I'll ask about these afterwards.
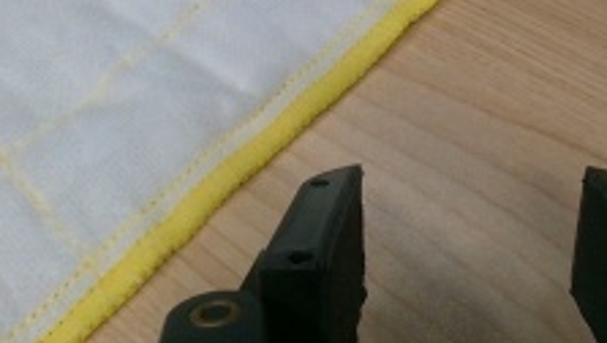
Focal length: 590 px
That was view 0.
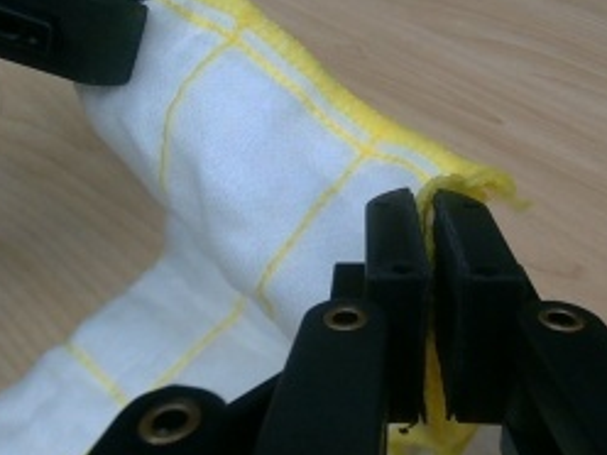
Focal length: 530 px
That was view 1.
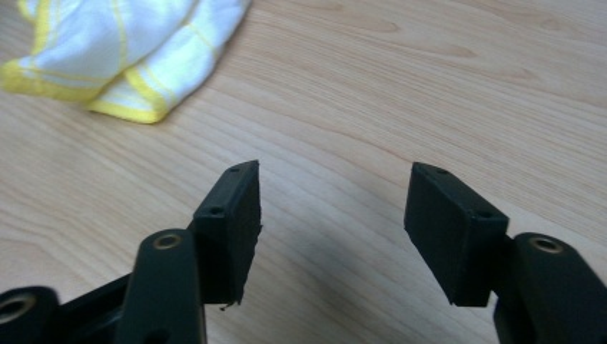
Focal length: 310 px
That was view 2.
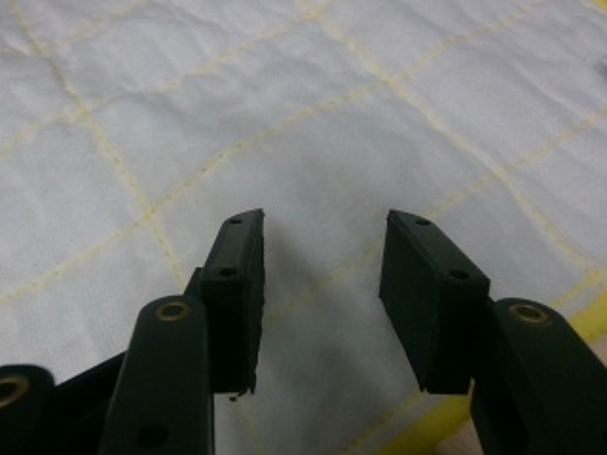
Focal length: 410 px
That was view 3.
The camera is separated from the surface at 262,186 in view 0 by 136 millimeters.
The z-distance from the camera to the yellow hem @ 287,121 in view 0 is 142 millimeters.
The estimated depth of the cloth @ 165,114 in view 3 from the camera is 138 millimeters.
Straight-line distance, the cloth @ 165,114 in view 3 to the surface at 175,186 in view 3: 29 millimeters.
